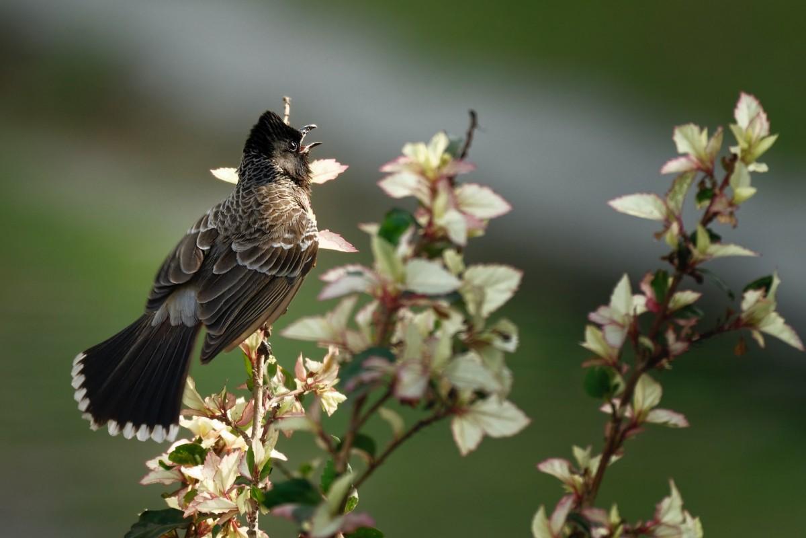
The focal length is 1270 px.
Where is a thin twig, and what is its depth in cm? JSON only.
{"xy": [627, 395], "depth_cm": 68.5}
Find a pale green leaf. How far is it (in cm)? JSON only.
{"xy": [490, 286], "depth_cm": 65.3}
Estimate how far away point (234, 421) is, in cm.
85.3
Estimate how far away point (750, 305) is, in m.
0.693
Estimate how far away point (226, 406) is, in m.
0.855
